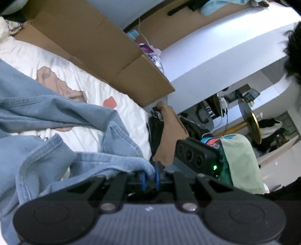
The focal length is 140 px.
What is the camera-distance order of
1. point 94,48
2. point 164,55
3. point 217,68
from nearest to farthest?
1. point 94,48
2. point 217,68
3. point 164,55

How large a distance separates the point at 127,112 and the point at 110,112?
167 mm

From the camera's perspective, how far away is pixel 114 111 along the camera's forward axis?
0.42 m

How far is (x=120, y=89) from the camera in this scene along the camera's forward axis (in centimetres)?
65.0

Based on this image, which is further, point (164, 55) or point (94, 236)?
point (164, 55)

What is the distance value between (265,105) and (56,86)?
92.37 inches

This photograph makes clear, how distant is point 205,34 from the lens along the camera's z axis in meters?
0.59

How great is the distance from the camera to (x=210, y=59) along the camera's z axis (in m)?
0.57

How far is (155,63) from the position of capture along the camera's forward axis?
0.61 meters

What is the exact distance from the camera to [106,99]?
50.6cm

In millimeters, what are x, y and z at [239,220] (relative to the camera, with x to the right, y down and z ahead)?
(41, 41, 43)

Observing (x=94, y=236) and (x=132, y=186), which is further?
(x=132, y=186)

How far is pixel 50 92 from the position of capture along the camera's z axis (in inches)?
11.04

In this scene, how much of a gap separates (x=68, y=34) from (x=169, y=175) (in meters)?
0.64

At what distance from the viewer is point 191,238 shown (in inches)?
1.57

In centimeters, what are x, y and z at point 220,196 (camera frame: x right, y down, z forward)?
(3.9, 3.7, 6.4)

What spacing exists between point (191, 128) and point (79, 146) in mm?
673
